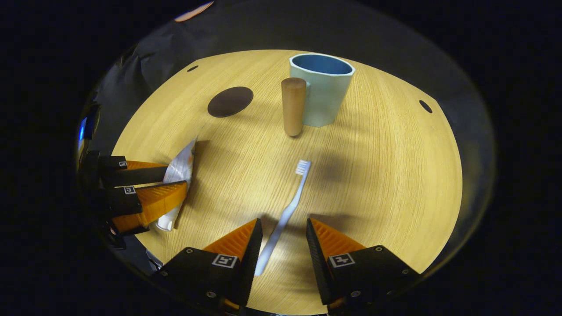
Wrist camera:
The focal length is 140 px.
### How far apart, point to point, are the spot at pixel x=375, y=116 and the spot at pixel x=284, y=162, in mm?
Going straight from the spot at pixel x=375, y=116 to the spot at pixel x=284, y=162 covers 209 millimetres.

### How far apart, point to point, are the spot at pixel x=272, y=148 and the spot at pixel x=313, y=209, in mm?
Going straight from the spot at pixel x=272, y=148 to the spot at pixel x=313, y=209 covers 117 millimetres.

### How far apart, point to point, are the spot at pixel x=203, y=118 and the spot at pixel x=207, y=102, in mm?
Going straight from the spot at pixel x=203, y=118 to the spot at pixel x=207, y=102 covers 57 millimetres.

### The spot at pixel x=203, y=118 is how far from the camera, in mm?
From the lens, the spot at pixel x=203, y=118 is about 246 millimetres away.

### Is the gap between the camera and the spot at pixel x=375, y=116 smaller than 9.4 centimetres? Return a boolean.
False

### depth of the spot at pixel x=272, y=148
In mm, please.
The range from the camera to the spot at pixel x=272, y=148 is 211 millimetres.

